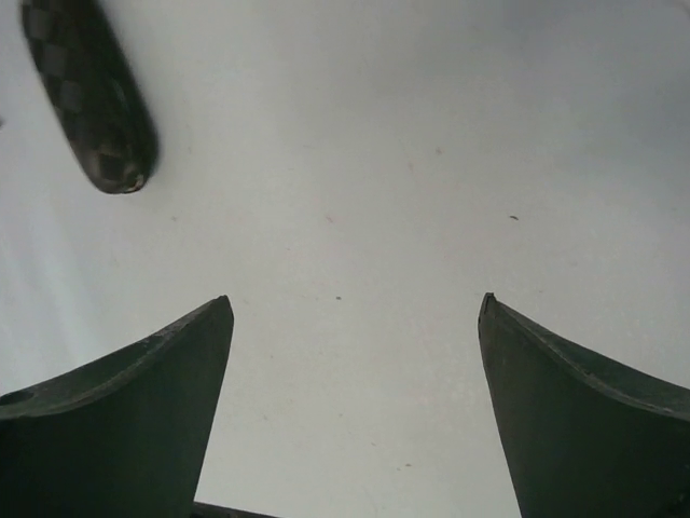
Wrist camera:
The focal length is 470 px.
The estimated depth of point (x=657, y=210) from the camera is 6.7in.
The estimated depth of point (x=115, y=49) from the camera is 13.1in.
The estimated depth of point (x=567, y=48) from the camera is 6.9in.
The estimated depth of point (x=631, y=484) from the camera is 2.6in.
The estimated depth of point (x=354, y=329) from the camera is 10.8in.
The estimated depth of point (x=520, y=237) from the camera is 8.0in.
